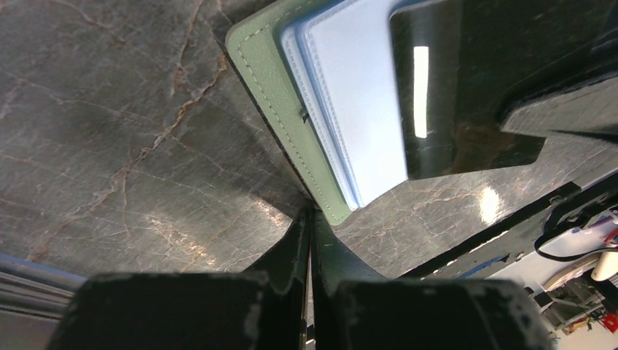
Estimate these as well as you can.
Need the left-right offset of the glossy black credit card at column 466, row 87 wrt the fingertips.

Right by 5.2 centimeters.

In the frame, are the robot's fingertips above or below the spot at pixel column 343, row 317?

Above.

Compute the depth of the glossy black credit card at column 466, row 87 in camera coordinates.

About 10.3 centimeters.

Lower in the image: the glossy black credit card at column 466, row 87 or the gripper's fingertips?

The gripper's fingertips.

